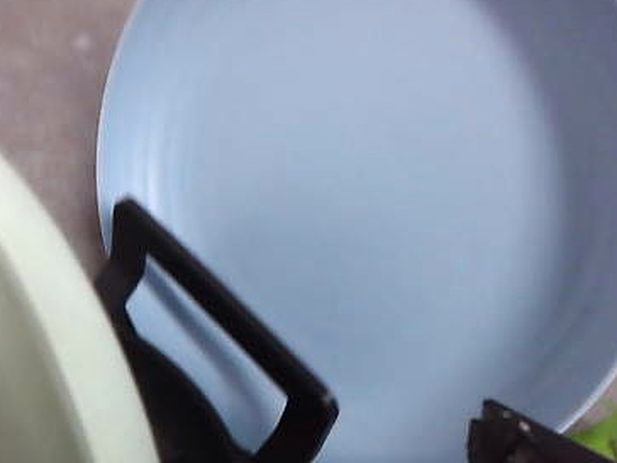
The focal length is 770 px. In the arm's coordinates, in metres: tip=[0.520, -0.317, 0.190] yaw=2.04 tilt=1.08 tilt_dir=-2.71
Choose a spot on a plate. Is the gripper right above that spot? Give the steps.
Plate: at (387, 99)
Going straight down, the gripper lands: below the image
Gap right in the image ≈ 0.056 m
Gap up in the image ≈ 0.139 m
Image right, in the arm's axes = (cos(yaw), sin(yaw)) = (cos(2.04), sin(2.04)) = (-0.452, 0.892)
Image up, in the arm's axes = (-sin(yaw), cos(yaw)) = (-0.892, -0.452)
Move = gap right × image right + gap up × image up = 0.056 × (-0.452, 0.892) + 0.139 × (-0.892, -0.452) = (-0.149, -0.013) m
Target = tip + move = (0.520, -0.317) + (-0.149, -0.013) = (0.371, -0.330) m
Distance to move = √((-0.149)² + (-0.013)²) = 0.150 m
Lined up (within 0.02 m)? 0.150 ≥ 0.02, so no
